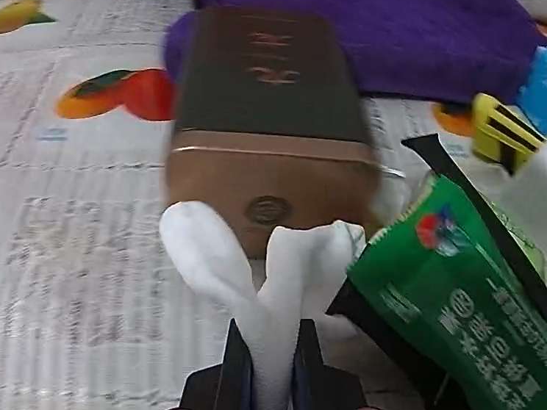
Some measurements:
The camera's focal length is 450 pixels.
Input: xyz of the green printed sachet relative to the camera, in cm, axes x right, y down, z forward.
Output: [5.2, 1.9, 13.7]
